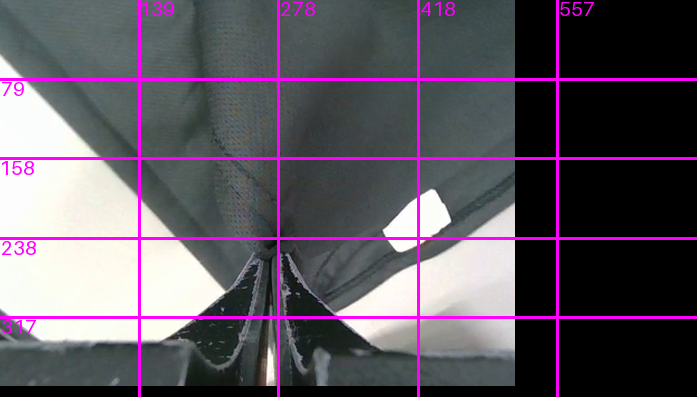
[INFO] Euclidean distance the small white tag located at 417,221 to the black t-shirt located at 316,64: 92 mm
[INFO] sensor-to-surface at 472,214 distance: 205 mm
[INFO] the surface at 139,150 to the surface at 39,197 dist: 67 mm
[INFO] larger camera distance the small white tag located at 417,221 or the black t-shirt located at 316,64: the small white tag
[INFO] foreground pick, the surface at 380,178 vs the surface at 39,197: the surface at 380,178
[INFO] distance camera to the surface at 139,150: 222 mm
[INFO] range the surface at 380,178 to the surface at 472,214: 49 mm
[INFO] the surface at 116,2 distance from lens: 193 mm
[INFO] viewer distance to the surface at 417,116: 193 mm
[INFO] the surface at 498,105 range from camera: 185 mm
